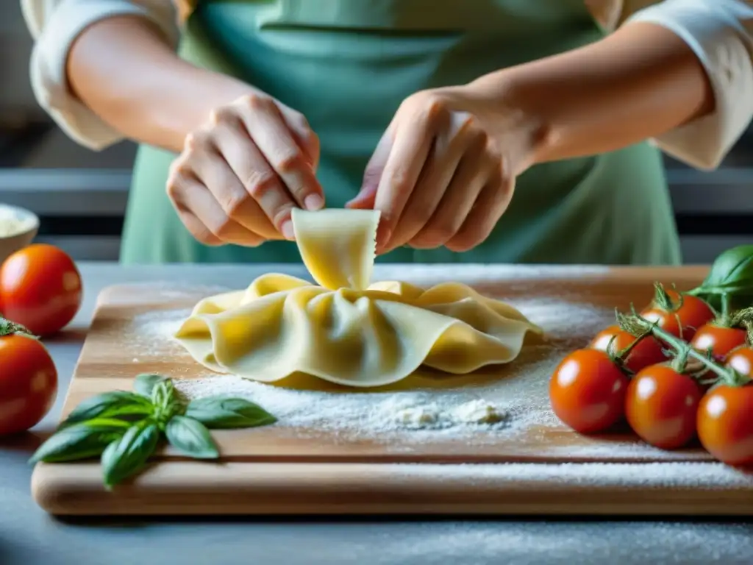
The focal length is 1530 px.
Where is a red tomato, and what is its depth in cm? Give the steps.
Pixel: (662, 406)
Endpoints: (651, 366), (675, 448)
Span in pixels = sqrt((675 - 651)^2 + (448 - 366)^2) = 85 px
Real span ≈ 4.3 cm
Depth = focal length * real span / span in pixels = 1530 * 4.3 / 85 = 77.4 cm
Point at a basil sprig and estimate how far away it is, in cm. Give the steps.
Pixel: (145, 427)
Endpoints: (31, 456), (269, 413)
Span in pixels = sqrt((269 - 31)^2 + (456 - 413)^2) = 242 px
Real span ≈ 12.3 cm
Depth = focal length * real span / span in pixels = 1530 * 12.3 / 242 = 77.8 cm
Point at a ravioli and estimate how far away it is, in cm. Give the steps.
Pixel: (349, 317)
Endpoints: (193, 314), (539, 329)
Span in pixels = sqrt((539 - 193)^2 + (329 - 314)^2) = 346 px
Real span ≈ 20.2 cm
Depth = focal length * real span / span in pixels = 1530 * 20.2 / 346 = 89.3 cm
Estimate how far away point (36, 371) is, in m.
0.803
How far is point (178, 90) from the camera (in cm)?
99.1
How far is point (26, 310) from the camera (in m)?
0.941
